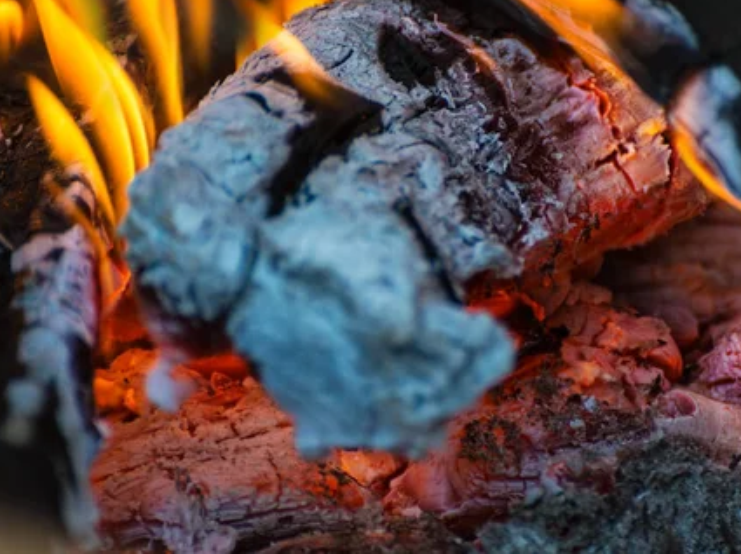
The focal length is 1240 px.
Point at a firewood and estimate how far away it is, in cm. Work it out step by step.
Location: (394, 213)
Opposite edges: (154, 307), (656, 108)
Size in the image = √((656 - 154)² + (307 - 108)²) = 540 px
Real size ≈ 13.0 cm
Distance = focal length × real size / size in the image = 1240 × 13.0 / 540 = 29.9 cm
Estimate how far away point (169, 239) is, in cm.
29.0
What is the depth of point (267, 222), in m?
0.290
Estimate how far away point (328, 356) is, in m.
0.281
